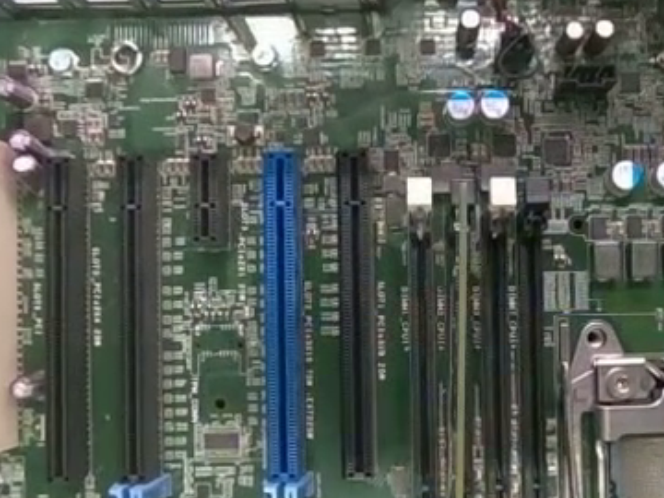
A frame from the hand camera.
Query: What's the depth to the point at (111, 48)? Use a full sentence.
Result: In camera coordinates, the point at (111, 48) has a depth of 222 mm.
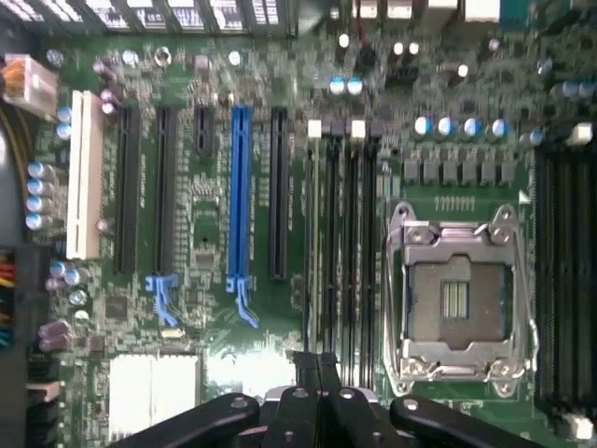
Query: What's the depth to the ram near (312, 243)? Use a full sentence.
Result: In camera coordinates, the ram near (312, 243) has a depth of 197 mm.
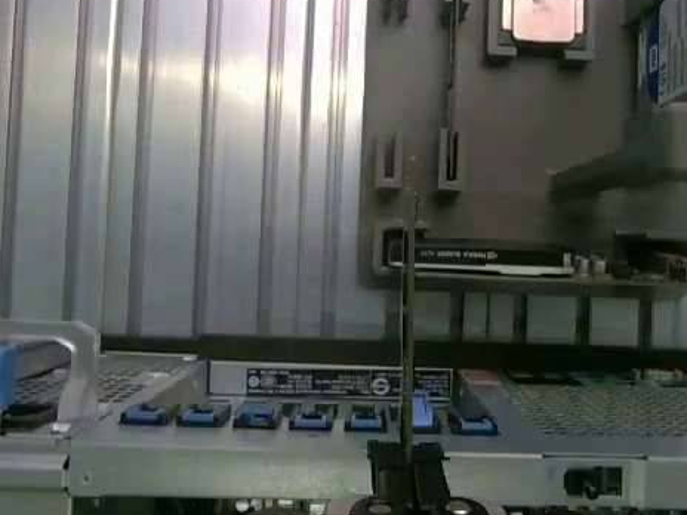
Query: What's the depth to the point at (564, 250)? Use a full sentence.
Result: In camera coordinates, the point at (564, 250) has a depth of 285 mm.
